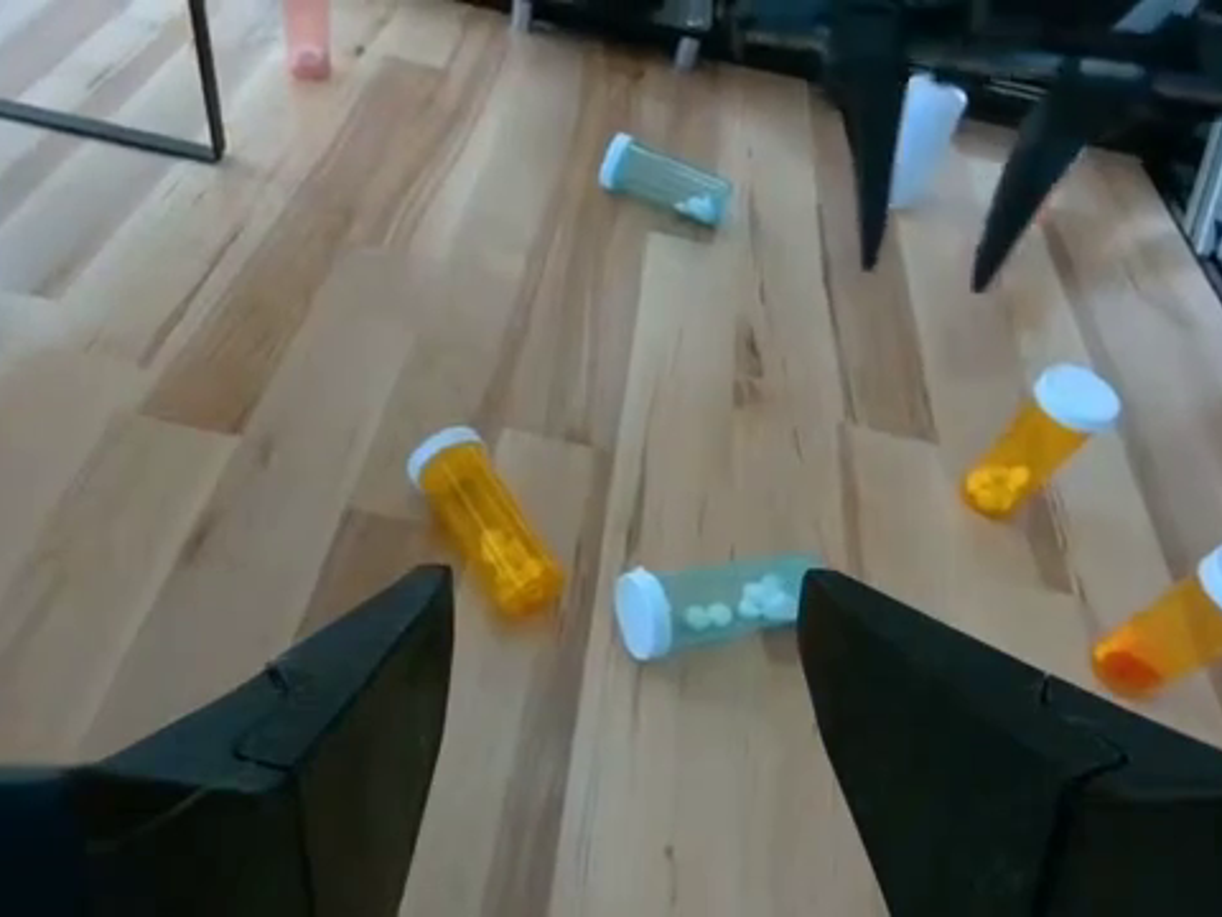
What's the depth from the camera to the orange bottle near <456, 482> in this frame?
Around 27.2 cm
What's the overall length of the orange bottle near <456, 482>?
Around 6.7 cm
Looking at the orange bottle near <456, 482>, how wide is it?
Around 2.5 cm
